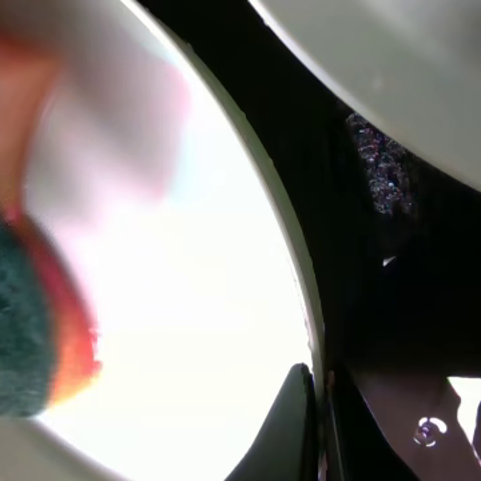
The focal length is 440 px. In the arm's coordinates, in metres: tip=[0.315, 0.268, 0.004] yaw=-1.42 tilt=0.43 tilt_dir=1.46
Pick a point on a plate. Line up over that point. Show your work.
Plate: pixel (158, 205)
Where the gripper would land: (323, 373)
Gap right in the image ≈ -0.043 m
Gap up in the image ≈ 0.037 m
Image right, in the arm's axes = (cos(yaw), sin(yaw)) = (cos(-1.42), sin(-1.42)) = (0.150, -0.989)
Image up, in the arm's axes = (-sin(yaw), cos(yaw)) = (0.989, 0.150)
Move = gap right × image right + gap up × image up = -0.043 × (0.150, -0.989) + 0.037 × (0.989, 0.150) = (0.030, 0.048) m
New position = tip + move = (0.315, 0.268) + (0.030, 0.048) = (0.345, 0.316) m
Length of the move = √(0.030² + 0.048²) = 0.057 m
Lined up before the move (within 0.02 m)? 0.057 ≥ 0.02, so no
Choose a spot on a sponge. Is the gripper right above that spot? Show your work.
Sponge: pixel (7, 340)
Where the gripper would land: (323, 373)
Gap right in the image ≈ -0.104 m
Gap up in the image ≈ -0.012 m (measured in the arm's xy plane; from this camera angle, the point appears above the landing spot)
Image right, in the arm's axes = (cos(yaw), sin(yaw)) = (cos(-1.42), sin(-1.42)) = (0.150, -0.989)
Image up, in the arm's axes = (-sin(yaw), cos(yaw)) = (0.989, 0.150)
Move = gap right × image right + gap up × image up = -0.104 × (0.150, -0.989) + (-0.012) × (0.989, 0.150) = (-0.027, 0.101) m
New position = tip + move = (0.315, 0.268) + (-0.027, 0.101) = (0.288, 0.369) m
Length of the move = √((-0.027)² + 0.101²) = 0.105 m
Lined up (within 0.02 m)? 0.105 ≥ 0.02, so no
